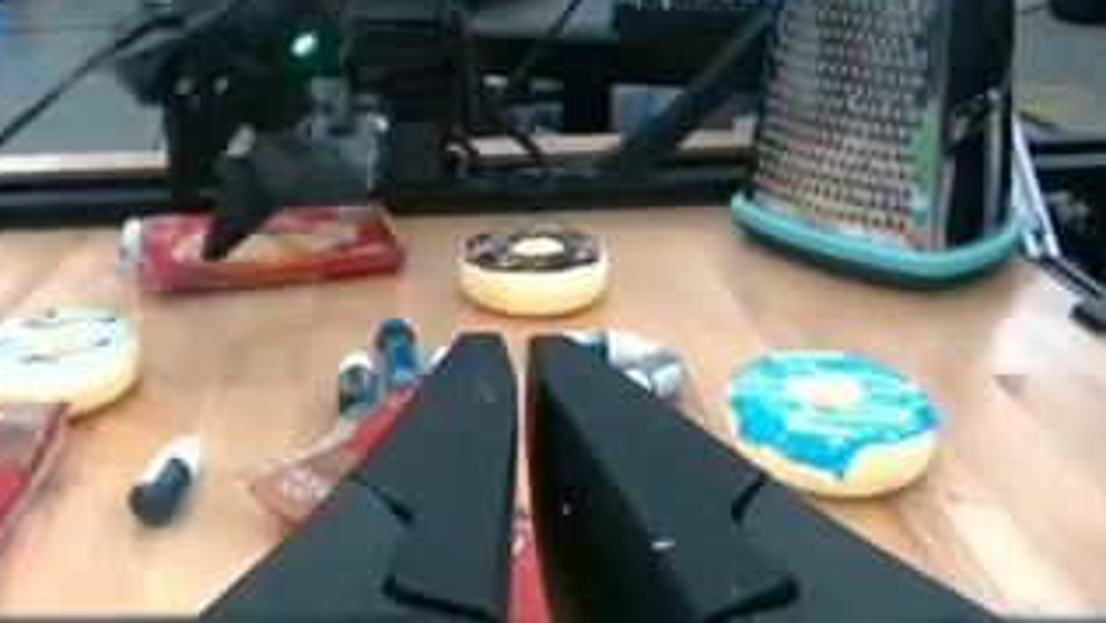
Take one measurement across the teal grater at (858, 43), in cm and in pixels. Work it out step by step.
True size ≈ 12.7 cm
Opposite edges: (768, 43), (1009, 43)
Apparent size = 1009 - 768 = 241 px
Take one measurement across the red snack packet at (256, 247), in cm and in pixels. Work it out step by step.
True size ≈ 16.4 cm
Opposite edges: (127, 255), (396, 240)
Apparent size = sqrt((396 - 127)^2 + (255 - 240)^2) = 269 px
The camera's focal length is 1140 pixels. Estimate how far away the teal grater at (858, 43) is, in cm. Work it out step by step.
Depth = focal length * true size / apparent size = 1140 * 12.7 / 241 = 60.1 cm
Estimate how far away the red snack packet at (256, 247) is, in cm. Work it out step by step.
Depth = focal length * true size / apparent size = 1140 * 16.4 / 269 = 69.5 cm
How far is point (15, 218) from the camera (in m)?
0.771
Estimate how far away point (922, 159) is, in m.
0.616
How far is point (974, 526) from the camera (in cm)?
42.6
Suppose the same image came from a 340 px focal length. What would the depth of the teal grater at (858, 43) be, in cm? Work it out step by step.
Depth = focal length * true size / apparent size = 340 * 12.7 / 241 = 17.9 cm
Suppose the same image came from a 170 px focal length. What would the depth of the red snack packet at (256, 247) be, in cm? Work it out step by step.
Depth = focal length * true size / apparent size = 170 * 16.4 / 269 = 10.4 cm
